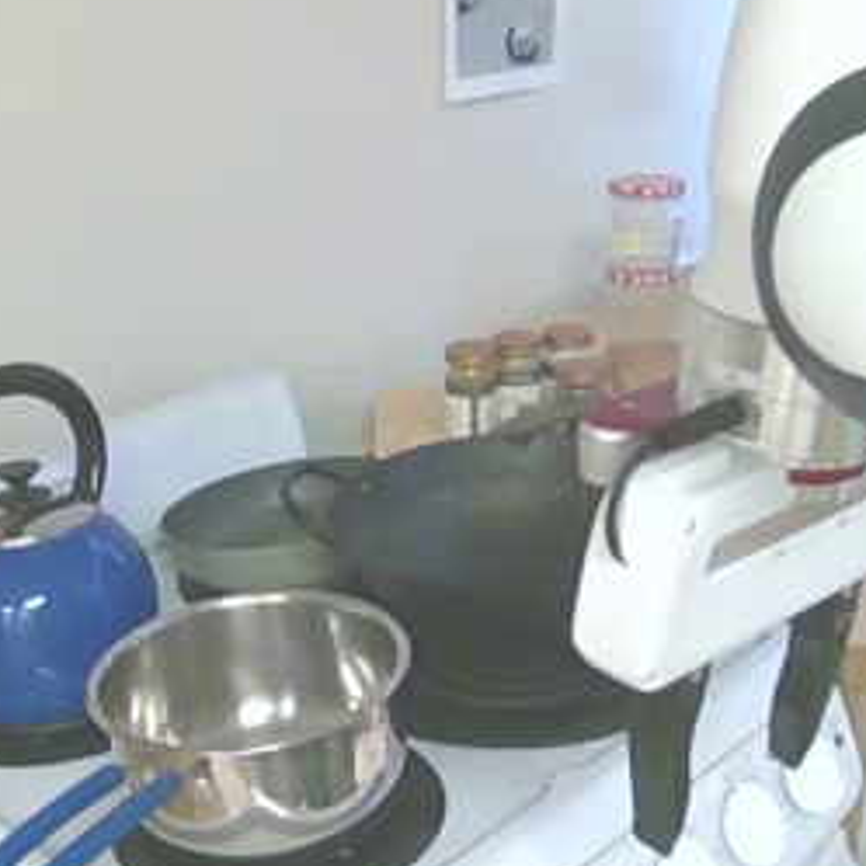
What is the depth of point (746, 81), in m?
0.462
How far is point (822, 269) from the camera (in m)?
0.361
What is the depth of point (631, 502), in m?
0.472
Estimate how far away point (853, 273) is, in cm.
35.4
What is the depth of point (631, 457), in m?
0.465
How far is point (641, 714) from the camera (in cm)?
54.6
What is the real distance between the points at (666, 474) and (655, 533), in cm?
2.2
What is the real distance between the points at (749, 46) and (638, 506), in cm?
15.9
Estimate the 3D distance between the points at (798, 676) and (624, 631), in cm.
15.8
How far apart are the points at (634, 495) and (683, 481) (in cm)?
1.7
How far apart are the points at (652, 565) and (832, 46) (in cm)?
17.8
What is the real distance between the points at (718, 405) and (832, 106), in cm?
14.1
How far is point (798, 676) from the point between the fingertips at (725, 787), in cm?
5.9
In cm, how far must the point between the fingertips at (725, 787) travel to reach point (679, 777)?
6.4
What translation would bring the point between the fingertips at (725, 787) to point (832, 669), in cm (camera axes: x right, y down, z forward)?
4.8, -5.1, 0.1
